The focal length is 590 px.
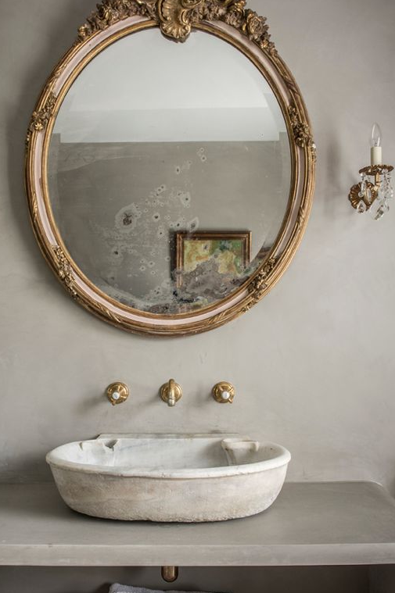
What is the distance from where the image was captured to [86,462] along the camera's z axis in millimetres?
1431

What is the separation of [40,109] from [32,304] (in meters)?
0.51

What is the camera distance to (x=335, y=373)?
1.60 metres

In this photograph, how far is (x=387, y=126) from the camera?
1.63 m

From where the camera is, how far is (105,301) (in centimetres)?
154

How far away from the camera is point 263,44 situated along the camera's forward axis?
1576 millimetres

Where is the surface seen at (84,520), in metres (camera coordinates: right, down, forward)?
(-0.24, 0.49, 1.23)

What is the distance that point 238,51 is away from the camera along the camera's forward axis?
1.59m

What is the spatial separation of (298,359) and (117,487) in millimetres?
646

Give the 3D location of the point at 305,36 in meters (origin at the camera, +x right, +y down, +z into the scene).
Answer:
(0.29, -0.70, 1.62)

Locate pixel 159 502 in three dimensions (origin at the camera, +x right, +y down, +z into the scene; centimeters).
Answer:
(-8, 42, 117)

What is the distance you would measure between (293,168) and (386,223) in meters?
0.30

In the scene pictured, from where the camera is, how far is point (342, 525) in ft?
3.99

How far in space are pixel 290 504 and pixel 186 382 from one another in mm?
416

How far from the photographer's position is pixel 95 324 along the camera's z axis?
158cm

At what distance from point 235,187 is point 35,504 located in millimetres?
944

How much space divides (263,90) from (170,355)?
2.45 feet

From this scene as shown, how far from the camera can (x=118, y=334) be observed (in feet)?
5.17
